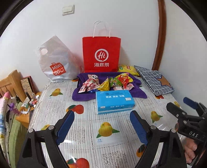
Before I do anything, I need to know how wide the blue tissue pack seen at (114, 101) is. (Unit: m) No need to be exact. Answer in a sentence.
The real width of the blue tissue pack seen at (114, 101) is roughly 0.09 m.
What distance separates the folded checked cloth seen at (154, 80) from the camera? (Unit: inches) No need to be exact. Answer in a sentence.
The folded checked cloth seen at (154, 80) is at a depth of 21 in.
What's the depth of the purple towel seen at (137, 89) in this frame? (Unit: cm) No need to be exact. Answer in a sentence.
Looking through the camera, the purple towel seen at (137, 89) is about 41 cm away.
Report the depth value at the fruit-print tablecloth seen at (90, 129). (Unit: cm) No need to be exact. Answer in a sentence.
The fruit-print tablecloth seen at (90, 129) lies at roughly 27 cm from the camera.
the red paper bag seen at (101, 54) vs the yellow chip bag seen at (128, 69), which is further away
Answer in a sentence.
Of the red paper bag seen at (101, 54) and the yellow chip bag seen at (128, 69), the more remote from the camera is the yellow chip bag.
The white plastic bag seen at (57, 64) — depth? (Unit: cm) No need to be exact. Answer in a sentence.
The z-distance from the camera to the white plastic bag seen at (57, 64) is 40 cm.
